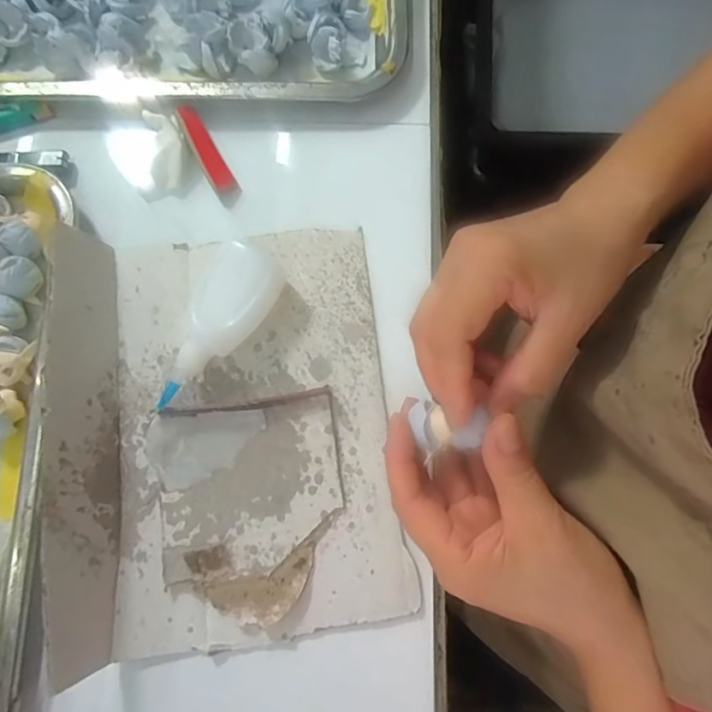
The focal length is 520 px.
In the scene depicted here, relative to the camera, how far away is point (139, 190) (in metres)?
0.339

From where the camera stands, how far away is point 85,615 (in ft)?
0.847

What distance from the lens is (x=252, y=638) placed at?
27.7 centimetres

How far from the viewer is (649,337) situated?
0.715 ft

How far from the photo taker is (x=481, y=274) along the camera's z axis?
0.722 feet

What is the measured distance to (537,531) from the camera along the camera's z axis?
8.93 inches

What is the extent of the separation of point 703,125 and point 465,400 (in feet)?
0.678

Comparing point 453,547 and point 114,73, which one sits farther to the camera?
point 114,73

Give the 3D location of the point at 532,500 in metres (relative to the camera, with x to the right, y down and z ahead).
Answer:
(0.079, 0.064, 0.230)

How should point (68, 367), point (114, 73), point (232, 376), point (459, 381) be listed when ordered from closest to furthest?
point (459, 381) < point (68, 367) < point (232, 376) < point (114, 73)

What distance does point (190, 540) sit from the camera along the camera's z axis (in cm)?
28.5

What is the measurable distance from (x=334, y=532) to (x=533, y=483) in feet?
0.377

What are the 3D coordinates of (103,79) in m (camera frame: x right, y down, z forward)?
(-0.168, -0.184, 0.344)

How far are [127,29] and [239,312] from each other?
0.734ft

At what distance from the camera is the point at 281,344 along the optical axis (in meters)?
0.314

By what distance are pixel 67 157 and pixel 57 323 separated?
135 mm

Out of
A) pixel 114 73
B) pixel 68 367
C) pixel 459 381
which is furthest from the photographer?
pixel 114 73

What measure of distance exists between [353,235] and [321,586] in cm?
20.9

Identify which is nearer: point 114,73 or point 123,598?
point 123,598

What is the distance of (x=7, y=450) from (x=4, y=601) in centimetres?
8.1

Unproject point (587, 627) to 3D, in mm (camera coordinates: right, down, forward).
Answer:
(100, 118, 225)

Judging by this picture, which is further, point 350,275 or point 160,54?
point 160,54

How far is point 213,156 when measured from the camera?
0.339 meters
